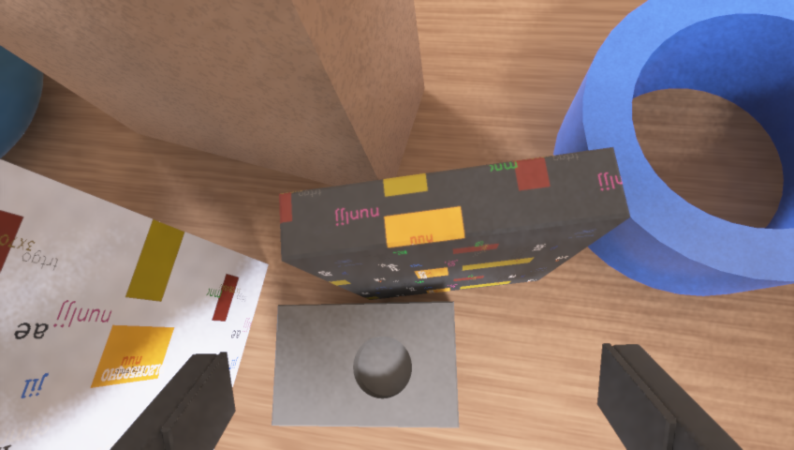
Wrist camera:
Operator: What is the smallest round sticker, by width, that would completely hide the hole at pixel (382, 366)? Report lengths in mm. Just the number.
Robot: 20
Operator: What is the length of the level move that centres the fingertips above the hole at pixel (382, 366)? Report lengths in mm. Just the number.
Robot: 13
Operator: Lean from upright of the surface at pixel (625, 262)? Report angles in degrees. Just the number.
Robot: 0
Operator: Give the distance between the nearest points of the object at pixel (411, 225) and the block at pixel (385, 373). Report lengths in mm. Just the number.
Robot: 4
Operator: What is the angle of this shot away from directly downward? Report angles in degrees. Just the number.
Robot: 16
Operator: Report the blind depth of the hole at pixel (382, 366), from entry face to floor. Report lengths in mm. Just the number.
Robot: 8
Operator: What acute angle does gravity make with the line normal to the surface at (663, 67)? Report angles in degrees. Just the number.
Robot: 90
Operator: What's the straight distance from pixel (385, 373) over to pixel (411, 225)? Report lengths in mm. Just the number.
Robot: 80
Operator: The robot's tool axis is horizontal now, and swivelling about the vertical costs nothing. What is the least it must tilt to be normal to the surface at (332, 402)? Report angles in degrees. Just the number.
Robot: 90
